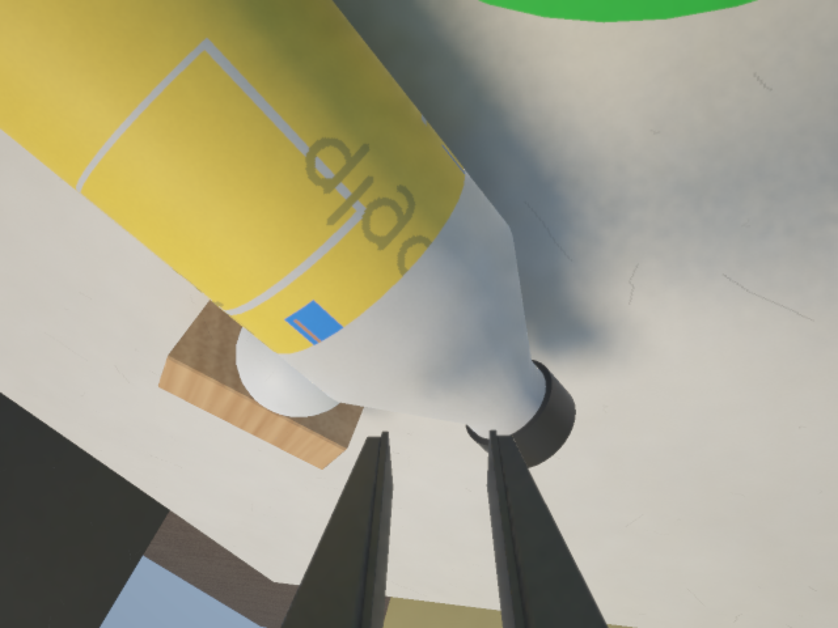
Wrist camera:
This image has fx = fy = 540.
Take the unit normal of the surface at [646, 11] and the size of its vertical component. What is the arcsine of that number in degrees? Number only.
90

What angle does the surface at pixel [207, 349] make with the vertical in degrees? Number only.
0

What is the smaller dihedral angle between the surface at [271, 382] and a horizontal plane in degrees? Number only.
23

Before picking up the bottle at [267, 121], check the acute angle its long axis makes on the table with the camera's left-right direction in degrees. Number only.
49

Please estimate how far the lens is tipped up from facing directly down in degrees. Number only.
48

